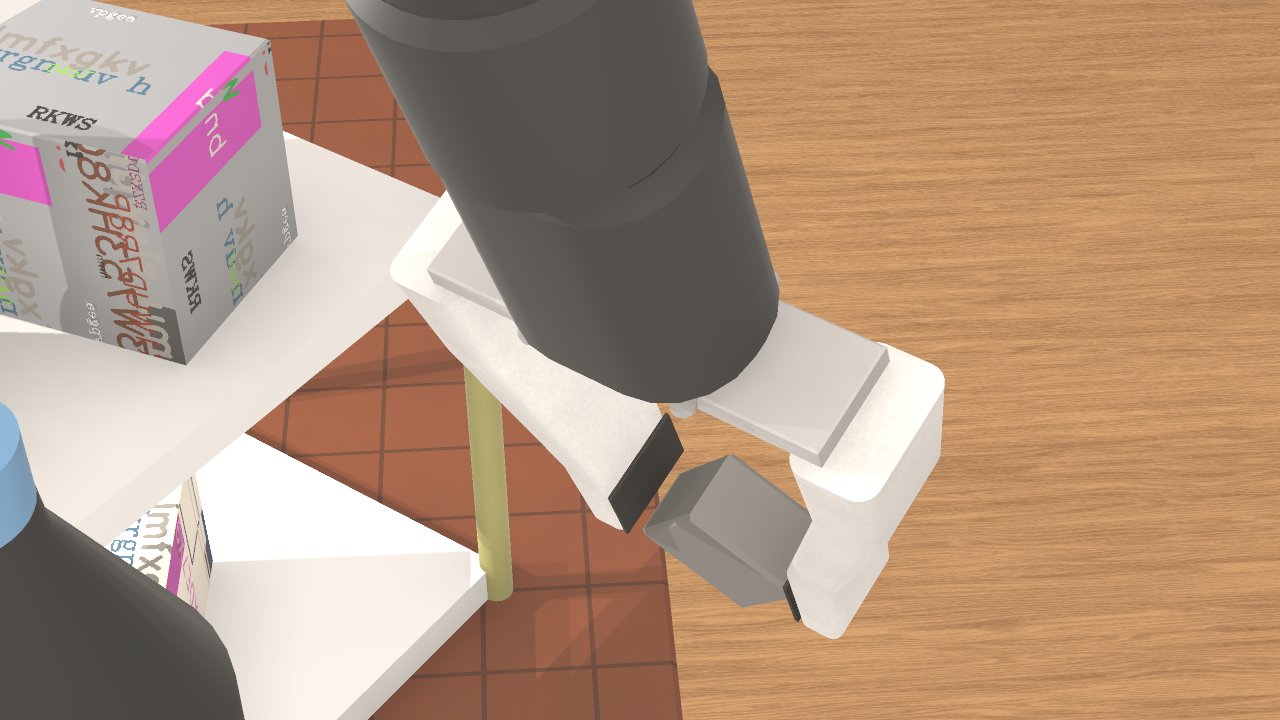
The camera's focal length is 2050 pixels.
(1) how far is the surface at (1027, 389) from the surface at (230, 586) in real life
Answer in cm.
Solution: 159.0cm
(2) Which is nearer in depth, the surface at (1027, 389) or the block near (731, 529)?
Solution: the block near (731, 529)
(3) Could you estimate how far the surface at (230, 586) is from the camera, in cm?
Solution: 74.7cm
(4) Which of these is closer to the viewer: the surface at (250, 98) or the surface at (249, 696)?
Solution: the surface at (250, 98)
(5) Of the surface at (763, 199) and the surface at (326, 705), which has the smaller depth?
Solution: the surface at (326, 705)
(6) Tell me the distance between the camera and the surface at (521, 318). Answer in cm.
Solution: 36.0cm
